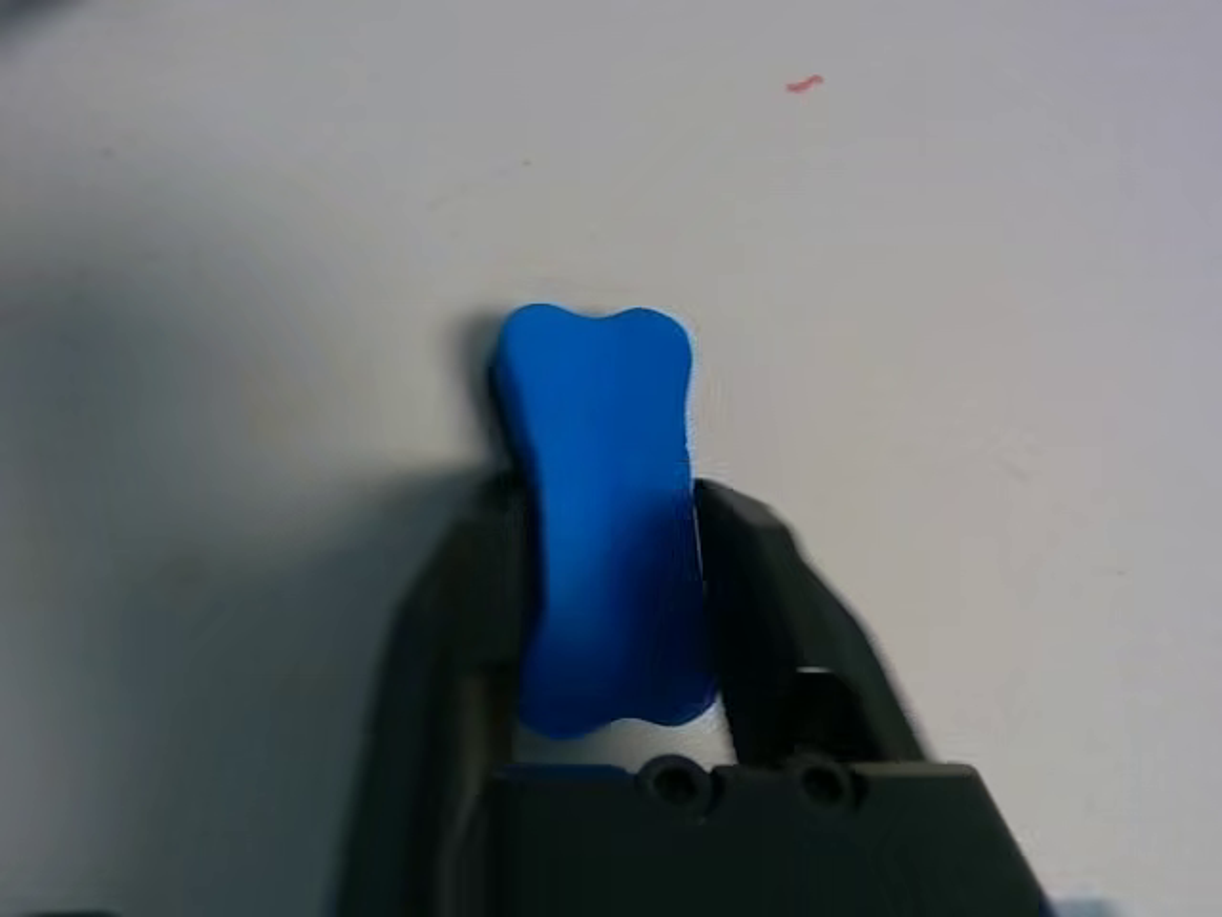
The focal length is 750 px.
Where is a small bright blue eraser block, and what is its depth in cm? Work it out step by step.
Location: (592, 390)
Edge pixels: (588, 318), (615, 718)
Size in pixels = √((615 − 588)² + (718 − 318)²) = 401 px
Actual size ≈ 6.5 cm
Distance = focal length × actual size / size in pixels = 750 × 6.5 / 401 = 12.2 cm
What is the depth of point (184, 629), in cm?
12.5
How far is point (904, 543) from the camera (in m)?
0.147
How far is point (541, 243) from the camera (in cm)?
14.4
